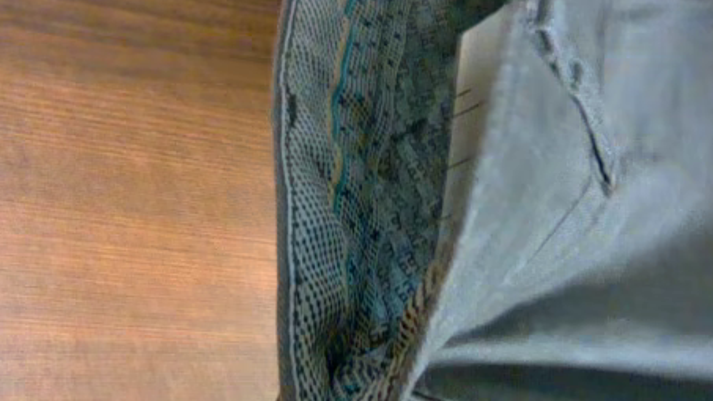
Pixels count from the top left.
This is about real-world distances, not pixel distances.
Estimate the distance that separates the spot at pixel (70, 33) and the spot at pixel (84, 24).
0.6 cm
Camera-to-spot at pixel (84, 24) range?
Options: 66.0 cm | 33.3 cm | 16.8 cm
16.8 cm
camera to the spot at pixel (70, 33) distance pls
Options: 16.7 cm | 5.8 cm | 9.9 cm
16.7 cm
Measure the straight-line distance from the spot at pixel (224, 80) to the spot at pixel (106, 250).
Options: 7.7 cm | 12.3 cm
7.7 cm
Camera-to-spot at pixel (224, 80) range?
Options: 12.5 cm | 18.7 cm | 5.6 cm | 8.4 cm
18.7 cm
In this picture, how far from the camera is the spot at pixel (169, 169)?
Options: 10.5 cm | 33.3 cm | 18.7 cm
18.7 cm
